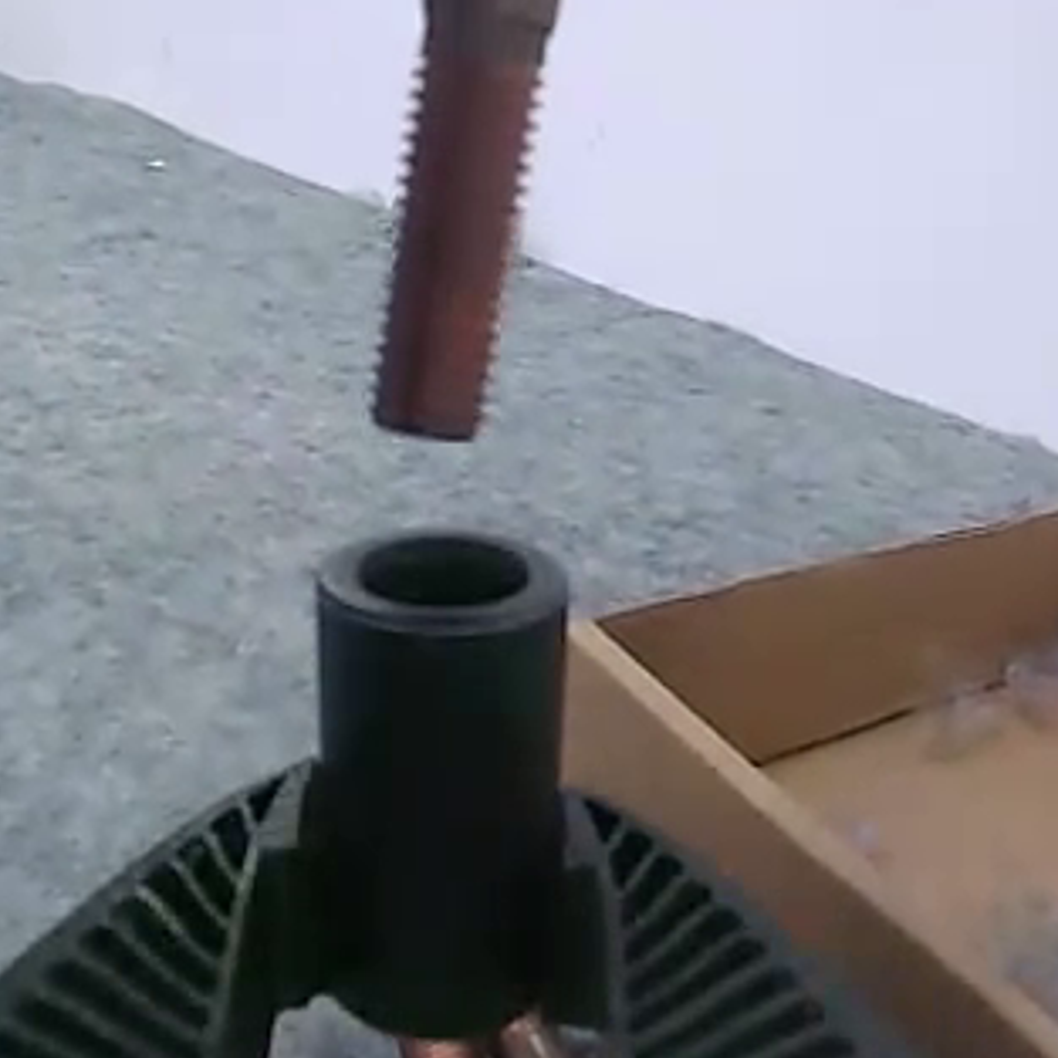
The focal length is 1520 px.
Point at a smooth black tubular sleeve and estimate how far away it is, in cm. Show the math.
Location: (427, 836)
Endpoints: (429, 1036), (438, 532)
Apparent size = sqrt((438 - 429)^2 + (1036 - 532)^2) = 504 px
Actual size ≈ 4.1 cm
Distance from the camera = focal length * actual size / apparent size = 1520 * 4.1 / 504 = 12.4 cm
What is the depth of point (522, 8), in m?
0.10
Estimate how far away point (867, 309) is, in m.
0.53
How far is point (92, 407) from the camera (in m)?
0.41
